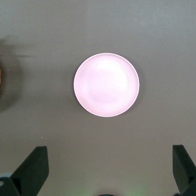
Estimate the camera's range to the pink plate near x=106, y=85.
Roughly 65.2 centimetres.

Does a 10 centimetres opening suffice to grasp the pink plate near x=106, y=85 across its width? Reply YES or NO.
NO

